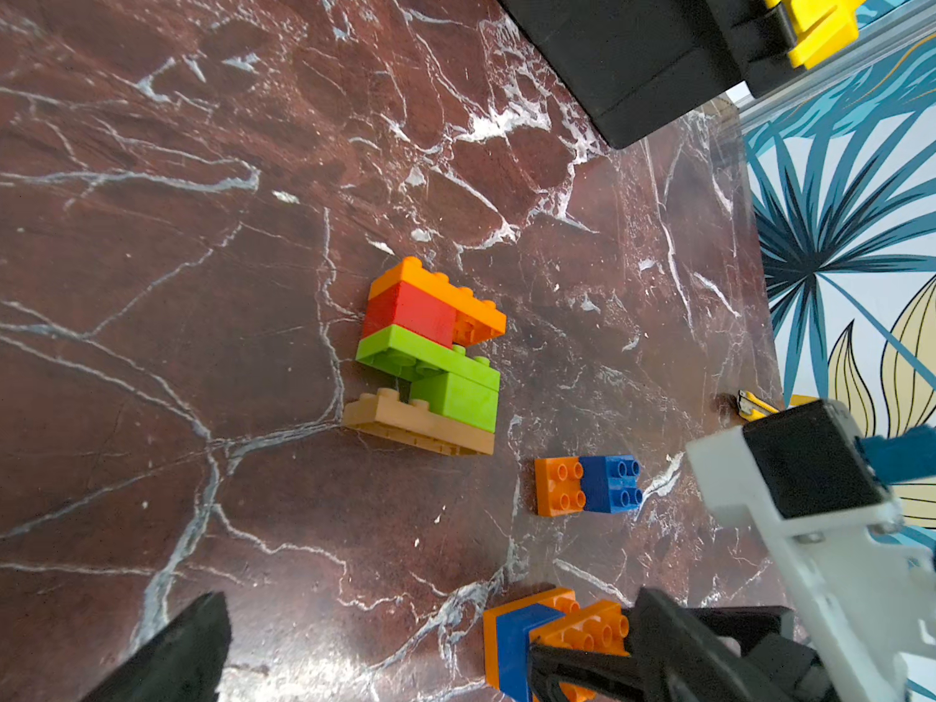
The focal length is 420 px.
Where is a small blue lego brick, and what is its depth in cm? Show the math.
Pixel: (611, 472)
Edge pixels: (580, 485), (636, 483)
Apparent span = √((636 − 580)² + (485 − 483)²) = 56 px
True span ≈ 3.7 cm
Depth = focal length × true span ÷ apparent span = 420 × 3.7 ÷ 56 = 27.8 cm
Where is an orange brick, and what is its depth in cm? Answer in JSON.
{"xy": [557, 472], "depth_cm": 24.7}
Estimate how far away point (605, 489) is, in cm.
25.3
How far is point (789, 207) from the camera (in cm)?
64.4
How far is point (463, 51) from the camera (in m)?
0.275
